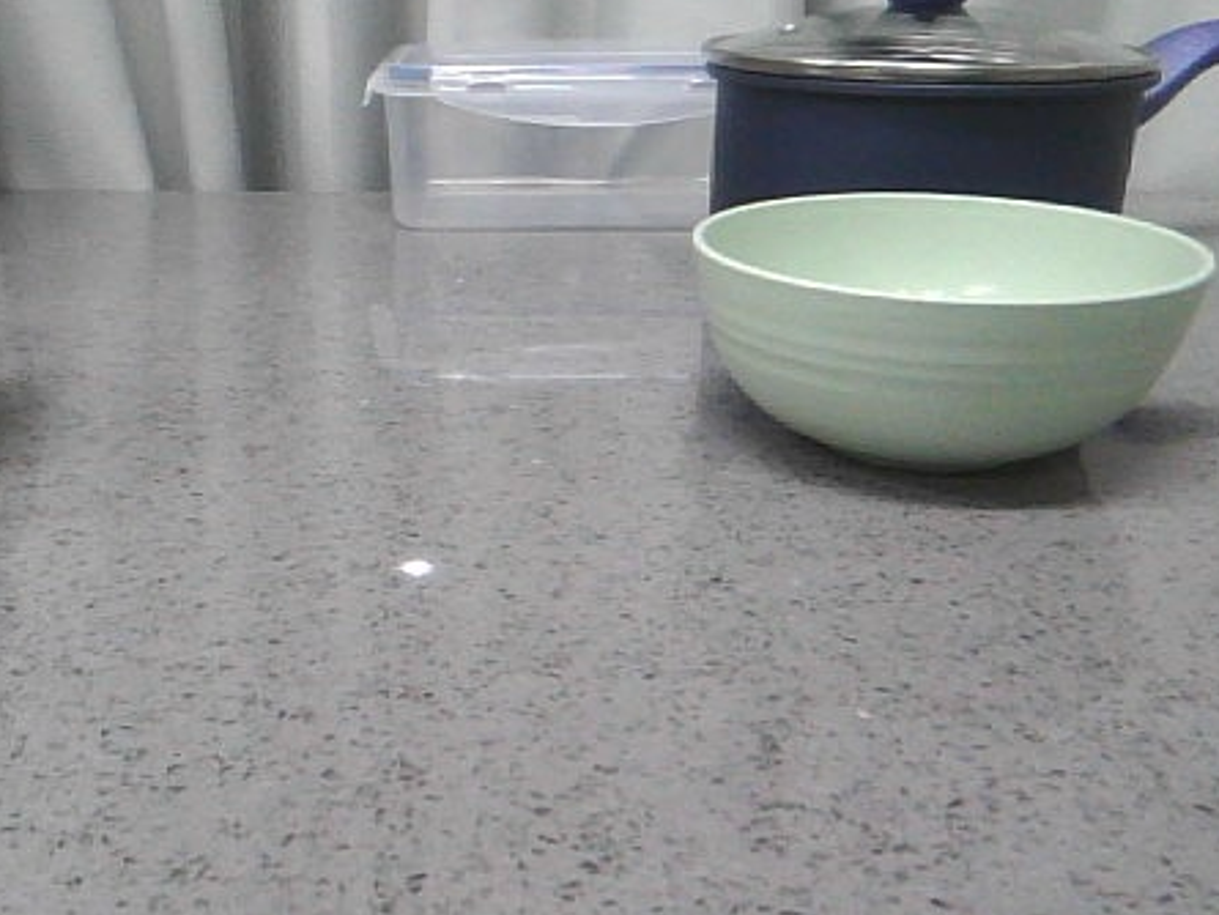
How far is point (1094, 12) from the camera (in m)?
0.779
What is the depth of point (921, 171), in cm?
47.6
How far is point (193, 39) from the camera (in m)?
0.729
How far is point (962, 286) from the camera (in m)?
0.428
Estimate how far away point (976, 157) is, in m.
0.472
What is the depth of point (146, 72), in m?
0.796
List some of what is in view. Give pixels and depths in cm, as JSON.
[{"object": "grey curtain", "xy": [56, 36], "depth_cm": 71.6}]
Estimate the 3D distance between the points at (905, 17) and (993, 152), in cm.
8.2
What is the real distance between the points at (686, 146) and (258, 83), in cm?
27.2
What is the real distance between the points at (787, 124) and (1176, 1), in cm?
41.3
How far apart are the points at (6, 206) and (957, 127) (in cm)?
52.1
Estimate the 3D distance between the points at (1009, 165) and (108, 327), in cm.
50.4
